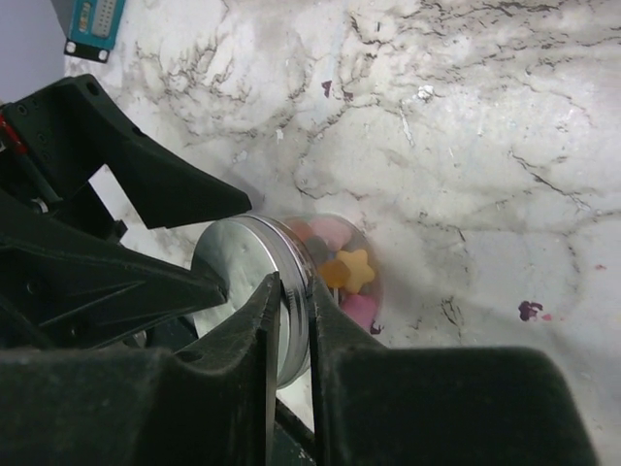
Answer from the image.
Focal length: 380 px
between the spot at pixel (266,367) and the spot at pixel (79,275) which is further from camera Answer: In terms of distance to the camera, between the spot at pixel (266,367) and the spot at pixel (79,275) the larger belongs to the spot at pixel (79,275).
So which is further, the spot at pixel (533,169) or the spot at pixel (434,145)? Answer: Of the spot at pixel (533,169) and the spot at pixel (434,145), the one farther from the camera is the spot at pixel (434,145).
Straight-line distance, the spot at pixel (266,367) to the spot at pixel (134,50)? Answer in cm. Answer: Between the spot at pixel (266,367) and the spot at pixel (134,50), the distance is 39.2 cm.
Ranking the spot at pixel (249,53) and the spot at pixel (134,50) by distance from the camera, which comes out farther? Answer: When the spot at pixel (249,53) and the spot at pixel (134,50) are compared by camera distance, the farther is the spot at pixel (134,50).
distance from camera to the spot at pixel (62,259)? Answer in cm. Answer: The spot at pixel (62,259) has a depth from the camera of 15.3 cm.
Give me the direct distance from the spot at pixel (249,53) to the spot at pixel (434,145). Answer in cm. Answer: The spot at pixel (434,145) lies at a distance from the spot at pixel (249,53) of about 15.4 cm.
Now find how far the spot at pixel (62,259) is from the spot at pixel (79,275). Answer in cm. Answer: As the crow flies, the spot at pixel (79,275) to the spot at pixel (62,259) is 1.4 cm.
